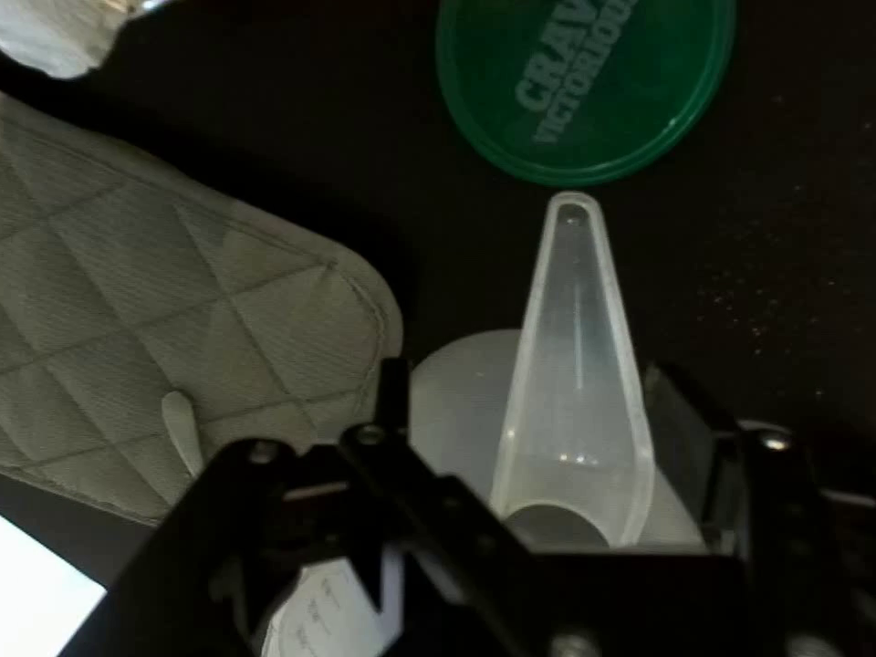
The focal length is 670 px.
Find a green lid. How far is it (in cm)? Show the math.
Position in the image: (578, 78)
Opposite edges: (443, 93), (713, 93)
Span in the image = 713 - 443 = 270 px
True span: about 8.3 cm
Distance from the camera = focal length * true span / span in the image = 670 * 8.3 / 270 = 20.6 cm
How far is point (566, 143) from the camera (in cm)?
22.3
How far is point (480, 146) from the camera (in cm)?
22.5
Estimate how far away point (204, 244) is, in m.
0.251
